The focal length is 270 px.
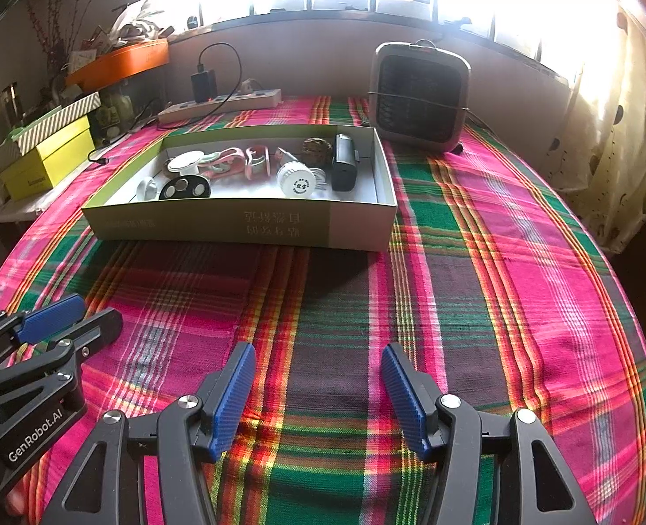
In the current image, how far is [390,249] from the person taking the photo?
17.6 cm

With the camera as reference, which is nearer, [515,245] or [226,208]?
[226,208]

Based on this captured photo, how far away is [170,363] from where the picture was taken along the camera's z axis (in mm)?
116

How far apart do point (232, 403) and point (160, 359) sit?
2.62 inches

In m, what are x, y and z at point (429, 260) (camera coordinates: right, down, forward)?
(0.070, -0.002, 0.170)

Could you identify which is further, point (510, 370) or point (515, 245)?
point (515, 245)

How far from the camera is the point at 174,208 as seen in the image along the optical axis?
0.155 m

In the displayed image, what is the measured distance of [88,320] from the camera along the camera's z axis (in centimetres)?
10.2

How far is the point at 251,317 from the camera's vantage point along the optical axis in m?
0.138

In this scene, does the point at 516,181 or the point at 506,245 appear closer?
the point at 506,245

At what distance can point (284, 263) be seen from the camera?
165mm

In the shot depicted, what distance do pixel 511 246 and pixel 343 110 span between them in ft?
1.225

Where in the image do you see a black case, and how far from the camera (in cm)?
(344,161), 20.3 cm

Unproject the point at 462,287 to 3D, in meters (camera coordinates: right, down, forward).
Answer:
(0.087, 0.014, 0.155)

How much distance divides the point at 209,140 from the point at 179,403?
276 millimetres

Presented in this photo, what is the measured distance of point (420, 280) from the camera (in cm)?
15.8

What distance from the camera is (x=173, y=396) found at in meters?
0.104

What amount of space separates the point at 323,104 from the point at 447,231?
0.403 m
